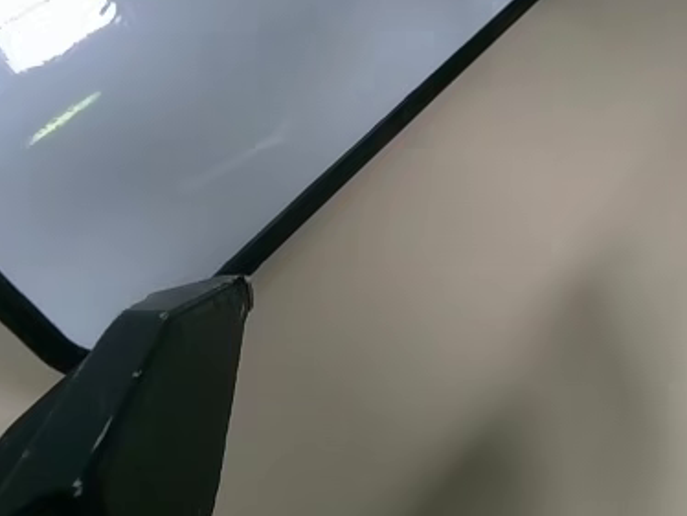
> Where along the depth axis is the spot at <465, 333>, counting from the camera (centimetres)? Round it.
14 cm
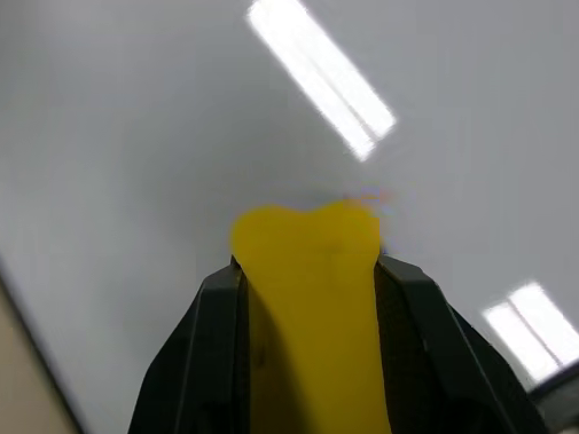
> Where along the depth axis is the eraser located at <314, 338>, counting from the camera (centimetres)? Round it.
9 cm
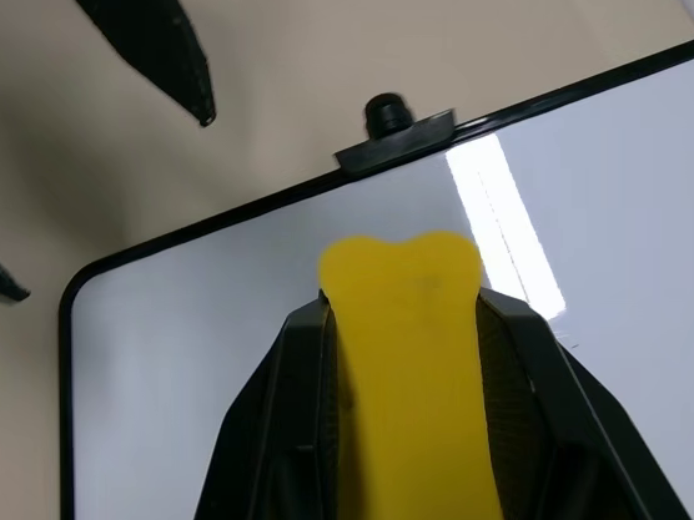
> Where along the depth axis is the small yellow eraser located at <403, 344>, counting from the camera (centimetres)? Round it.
9 cm
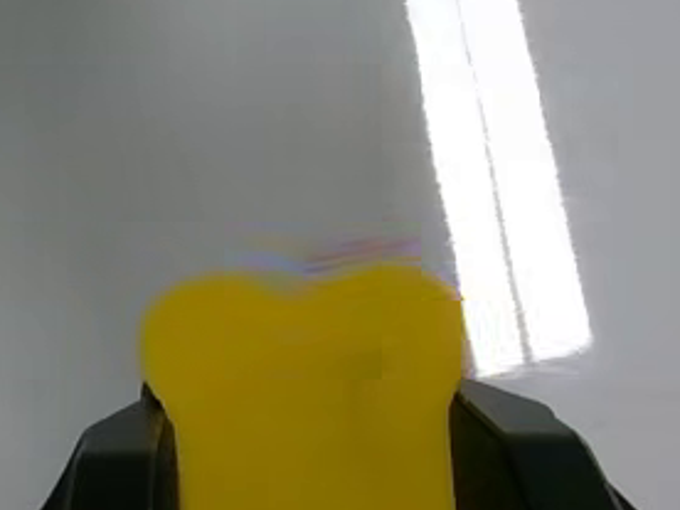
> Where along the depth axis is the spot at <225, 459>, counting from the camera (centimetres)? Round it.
9 cm
